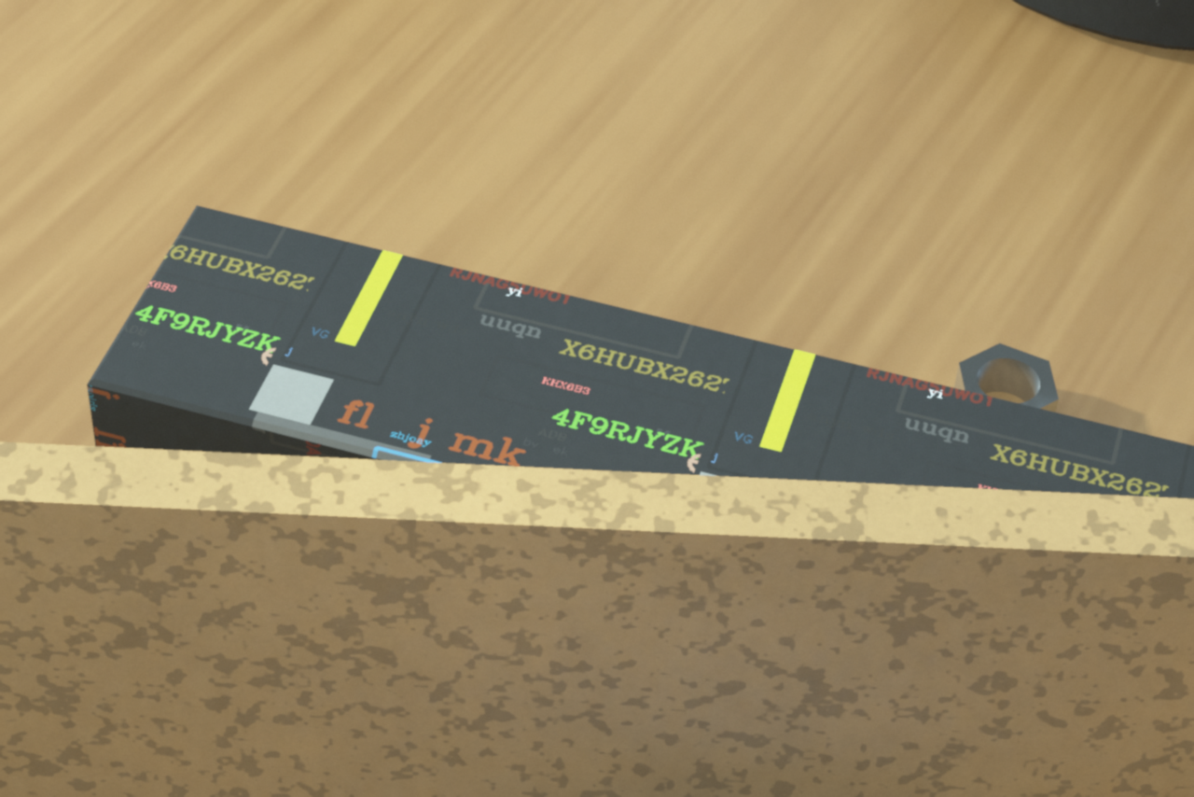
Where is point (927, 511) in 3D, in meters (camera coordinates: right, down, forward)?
(0.044, 0.015, 0.360)

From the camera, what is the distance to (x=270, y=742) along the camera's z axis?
1.286 feet

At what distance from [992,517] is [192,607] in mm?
109

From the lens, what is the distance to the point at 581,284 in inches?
19.54

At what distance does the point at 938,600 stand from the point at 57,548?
0.118 meters

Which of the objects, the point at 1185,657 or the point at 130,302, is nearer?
the point at 1185,657

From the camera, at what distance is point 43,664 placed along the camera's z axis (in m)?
0.380

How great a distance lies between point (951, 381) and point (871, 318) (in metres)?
0.020

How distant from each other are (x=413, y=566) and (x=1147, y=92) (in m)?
0.238

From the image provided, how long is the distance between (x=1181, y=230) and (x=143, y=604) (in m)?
0.232

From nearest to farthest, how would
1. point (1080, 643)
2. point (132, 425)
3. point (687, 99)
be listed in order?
point (1080, 643)
point (132, 425)
point (687, 99)

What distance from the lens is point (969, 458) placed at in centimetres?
41.8

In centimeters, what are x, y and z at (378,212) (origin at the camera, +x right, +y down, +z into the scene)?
(-4.1, -3.5, 50.7)

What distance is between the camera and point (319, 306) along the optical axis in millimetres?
436

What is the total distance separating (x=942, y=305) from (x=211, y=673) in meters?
0.174

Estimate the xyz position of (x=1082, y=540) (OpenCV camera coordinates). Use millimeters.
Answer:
(64, 19, 358)

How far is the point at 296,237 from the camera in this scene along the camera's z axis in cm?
44.7

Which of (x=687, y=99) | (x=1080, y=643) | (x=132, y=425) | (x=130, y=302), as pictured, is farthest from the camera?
(x=687, y=99)

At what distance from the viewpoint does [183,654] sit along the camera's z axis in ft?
1.239

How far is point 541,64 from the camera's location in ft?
1.769

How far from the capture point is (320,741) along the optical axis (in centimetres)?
39.1

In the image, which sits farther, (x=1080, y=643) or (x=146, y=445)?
(x=146, y=445)
